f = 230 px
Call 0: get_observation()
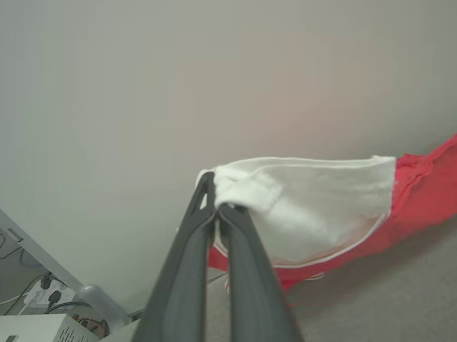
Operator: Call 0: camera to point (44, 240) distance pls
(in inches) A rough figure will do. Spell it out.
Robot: fifteen inches
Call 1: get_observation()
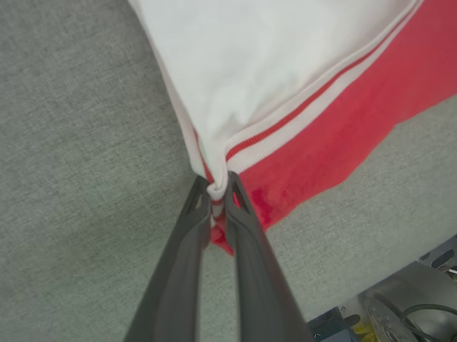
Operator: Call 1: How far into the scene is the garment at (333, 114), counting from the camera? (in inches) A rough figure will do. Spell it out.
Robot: five inches
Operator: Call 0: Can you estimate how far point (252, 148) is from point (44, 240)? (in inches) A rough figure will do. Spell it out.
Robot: sixteen inches
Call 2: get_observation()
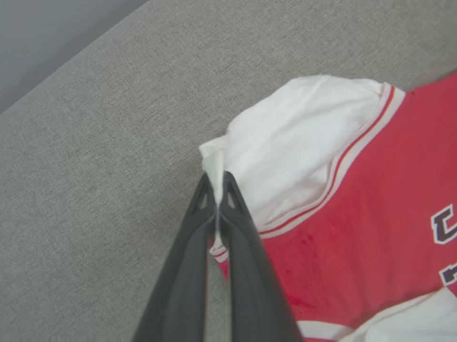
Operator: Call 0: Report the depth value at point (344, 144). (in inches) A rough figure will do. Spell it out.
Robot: eighteen inches
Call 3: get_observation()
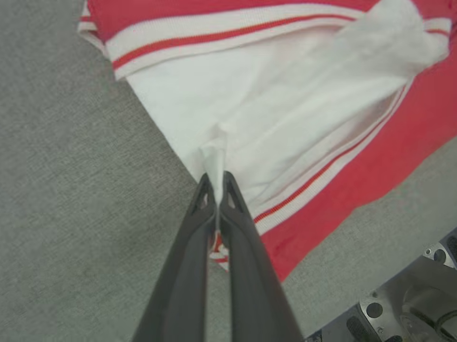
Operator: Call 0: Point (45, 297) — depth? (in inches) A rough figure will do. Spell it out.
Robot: twenty-nine inches
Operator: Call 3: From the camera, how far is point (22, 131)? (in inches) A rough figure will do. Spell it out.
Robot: four inches
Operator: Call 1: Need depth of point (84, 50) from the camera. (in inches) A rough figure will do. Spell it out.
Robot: three inches
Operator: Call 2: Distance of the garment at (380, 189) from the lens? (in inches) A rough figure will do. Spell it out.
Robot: six inches
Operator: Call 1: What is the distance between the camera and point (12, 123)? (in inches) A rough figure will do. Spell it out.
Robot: three inches
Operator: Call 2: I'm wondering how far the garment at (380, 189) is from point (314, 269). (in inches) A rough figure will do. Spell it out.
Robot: three inches
